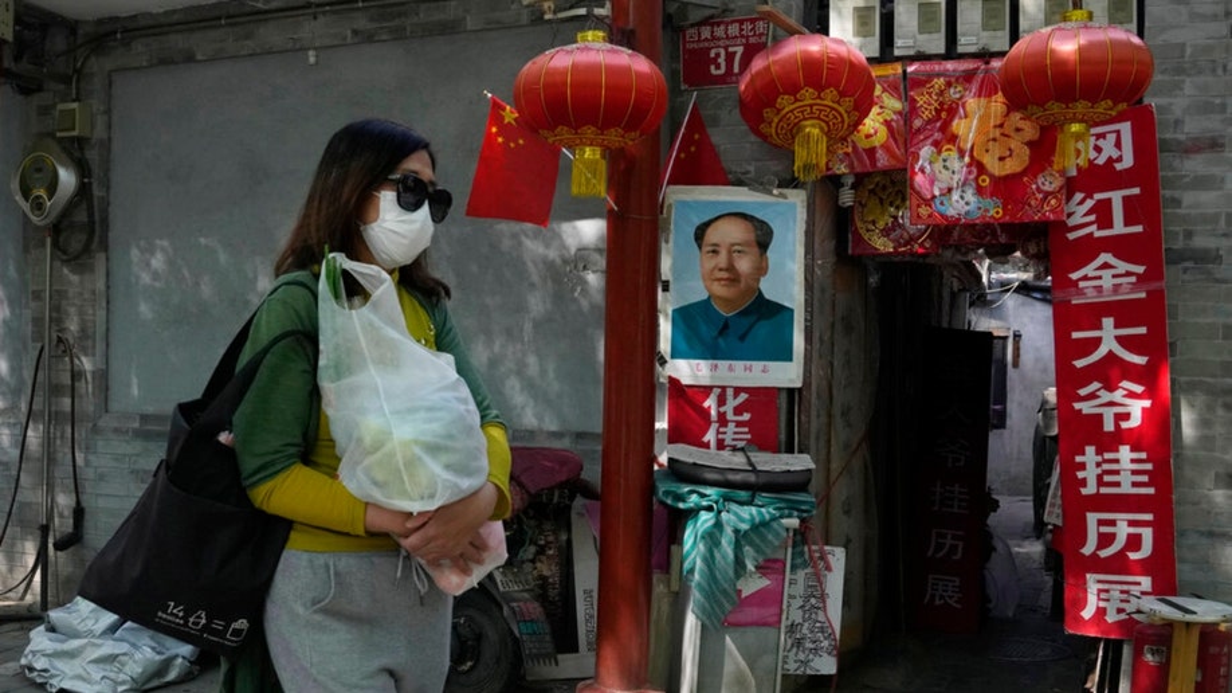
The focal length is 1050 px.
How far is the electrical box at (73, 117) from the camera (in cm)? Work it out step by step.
Edges: (54, 119), (92, 119)
Actual size ≈ 25.8 cm
Size in the image = 92 − 54 = 38 px
Distance = focal length × actual size ÷ size in the image = 1050 × 25.8 ÷ 38 = 712.9 cm
